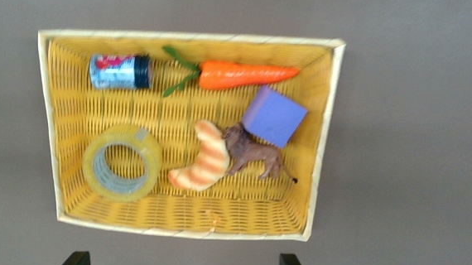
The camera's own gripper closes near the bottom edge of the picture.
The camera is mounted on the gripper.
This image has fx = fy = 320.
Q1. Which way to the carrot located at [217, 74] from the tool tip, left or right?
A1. right

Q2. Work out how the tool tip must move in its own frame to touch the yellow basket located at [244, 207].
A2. 71mm to the right, 81mm down and 342mm forward

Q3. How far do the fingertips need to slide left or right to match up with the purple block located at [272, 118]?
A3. 98mm to the right

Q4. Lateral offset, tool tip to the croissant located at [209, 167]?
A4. 15mm to the right

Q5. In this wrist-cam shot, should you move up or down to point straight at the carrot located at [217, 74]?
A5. up

